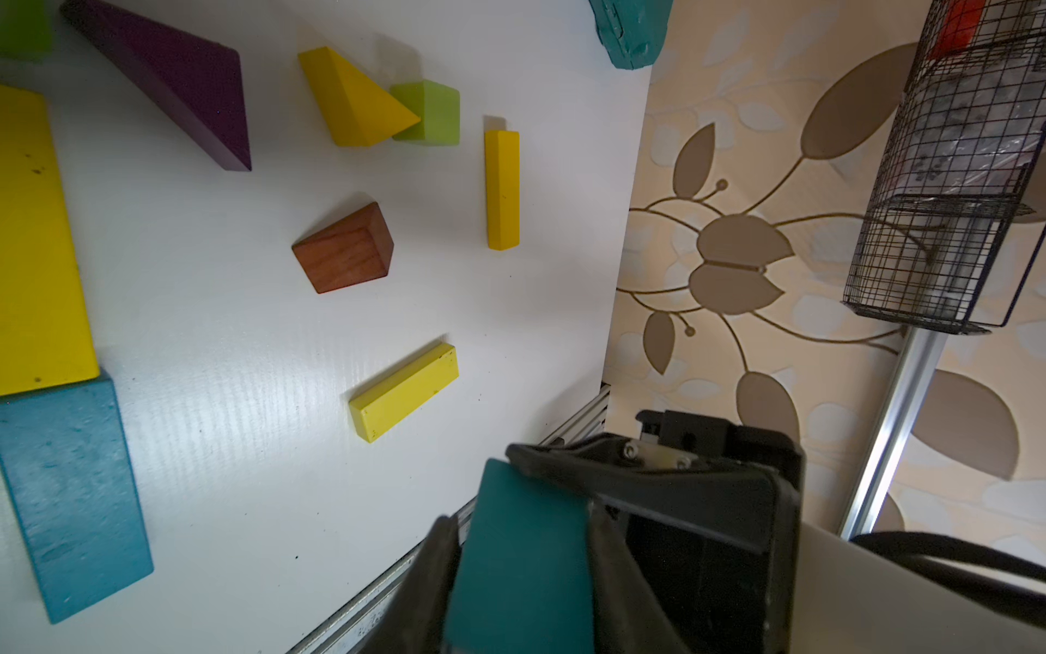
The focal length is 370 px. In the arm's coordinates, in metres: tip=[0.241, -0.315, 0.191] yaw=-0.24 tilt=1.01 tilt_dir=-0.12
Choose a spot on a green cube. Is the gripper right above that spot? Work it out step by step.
Green cube: pixel (433, 101)
Going straight down, the gripper lands at: (227, 364)
Error right in the image ~ 0.119 m
Error up in the image ~ 0.120 m
Image right, in the arm's axes = (cos(yaw), sin(yaw)) = (cos(-0.24), sin(-0.24)) = (0.971, -0.238)
Image up, in the arm's axes = (-sin(yaw), cos(yaw)) = (0.238, 0.971)
Move = error right * image right + error up * image up = 0.119 * (0.971, -0.238) + 0.120 * (0.238, 0.971) = (0.144, 0.088) m
Goal = tip + move = (0.241, -0.315) + (0.144, 0.088) = (0.385, -0.227) m
Length of the move = sqrt(0.144**2 + 0.088**2) = 0.169 m
Lined up (within 0.02 m)? 0.169 >= 0.02, so no
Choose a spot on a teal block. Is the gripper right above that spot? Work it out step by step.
Teal block: pixel (521, 595)
Going straight down, the gripper lands at: (227, 364)
Error right in the image ~ -0.015 m (measured in the arm's xy plane; from this camera angle, the point appears right of the landing spot)
Error up in the image ~ 0.002 m
Image right, in the arm's axes = (cos(yaw), sin(yaw)) = (cos(-0.24), sin(-0.24)) = (0.971, -0.238)
Image up, in the arm's axes = (-sin(yaw), cos(yaw)) = (0.238, 0.971)
Move = error right * image right + error up * image up = -0.015 * (0.971, -0.238) + 0.002 * (0.238, 0.971) = (-0.014, 0.006) m
Goal = tip + move = (0.241, -0.315) + (-0.014, 0.006) = (0.227, -0.309) m
Length of the move = sqrt((-0.014)**2 + 0.006**2) = 0.015 m
Lined up (within 0.02 m)? 0.015 < 0.02, so yes
